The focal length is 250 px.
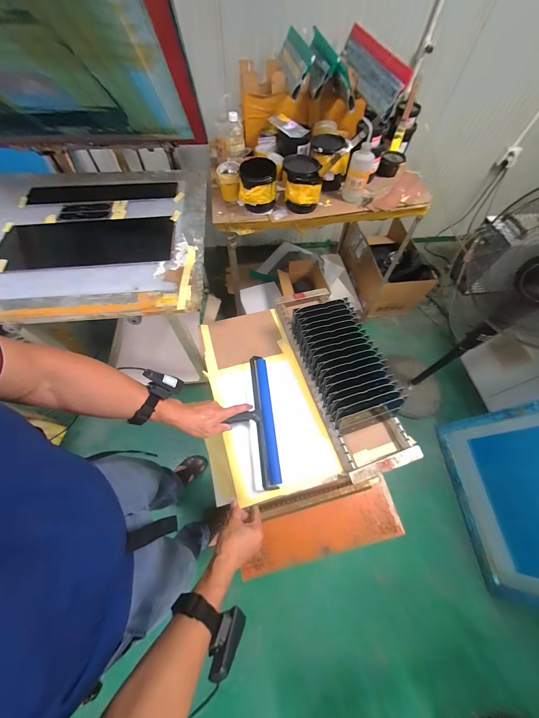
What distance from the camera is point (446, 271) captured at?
1.923 m

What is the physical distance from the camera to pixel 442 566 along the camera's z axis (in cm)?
111.4

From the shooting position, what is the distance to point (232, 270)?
174.6 cm

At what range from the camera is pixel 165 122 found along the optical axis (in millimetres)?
803

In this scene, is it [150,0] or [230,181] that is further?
[230,181]

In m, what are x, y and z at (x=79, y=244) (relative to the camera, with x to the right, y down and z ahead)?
(-0.821, -0.493, 1.069)

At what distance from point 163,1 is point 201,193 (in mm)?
442

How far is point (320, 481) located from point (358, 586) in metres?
1.009

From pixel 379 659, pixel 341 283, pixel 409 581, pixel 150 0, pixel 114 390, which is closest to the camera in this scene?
pixel 114 390

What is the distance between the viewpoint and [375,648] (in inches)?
38.93

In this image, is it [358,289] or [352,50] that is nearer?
[352,50]

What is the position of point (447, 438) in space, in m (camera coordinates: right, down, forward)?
(0.933, 0.416, 1.299)

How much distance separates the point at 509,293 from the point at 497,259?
26.0 cm

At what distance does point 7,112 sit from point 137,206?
0.399m

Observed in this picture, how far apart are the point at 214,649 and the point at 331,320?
2.059 feet

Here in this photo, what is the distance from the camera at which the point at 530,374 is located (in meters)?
1.098

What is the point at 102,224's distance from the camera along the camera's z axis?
40.32 inches

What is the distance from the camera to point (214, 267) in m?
1.748

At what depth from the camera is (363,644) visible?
1.001m

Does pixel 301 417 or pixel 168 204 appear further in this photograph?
pixel 168 204

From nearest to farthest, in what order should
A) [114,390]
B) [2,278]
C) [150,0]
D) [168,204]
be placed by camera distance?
1. [114,390]
2. [150,0]
3. [2,278]
4. [168,204]

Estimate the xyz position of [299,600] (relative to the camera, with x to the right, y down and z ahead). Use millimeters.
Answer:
(134, 1080, 1105)

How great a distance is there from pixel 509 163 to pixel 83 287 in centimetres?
248.5
